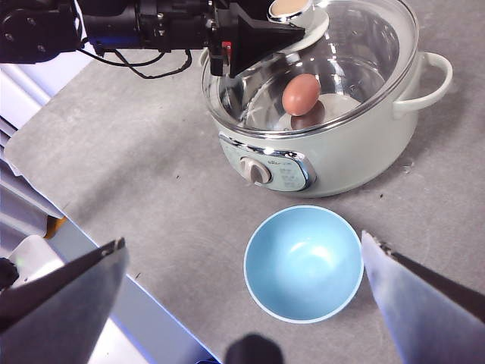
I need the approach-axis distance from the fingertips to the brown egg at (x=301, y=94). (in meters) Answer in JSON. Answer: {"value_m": 0.315}
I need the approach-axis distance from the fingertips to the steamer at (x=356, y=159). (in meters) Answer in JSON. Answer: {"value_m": 0.223}
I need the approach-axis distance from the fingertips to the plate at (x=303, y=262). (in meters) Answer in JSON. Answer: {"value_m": 0.210}
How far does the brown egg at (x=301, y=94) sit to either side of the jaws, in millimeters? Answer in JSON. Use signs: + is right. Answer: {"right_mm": 66}
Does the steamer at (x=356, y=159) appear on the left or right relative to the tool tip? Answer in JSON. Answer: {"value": "right"}
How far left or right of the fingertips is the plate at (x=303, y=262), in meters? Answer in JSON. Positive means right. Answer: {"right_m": 0.062}
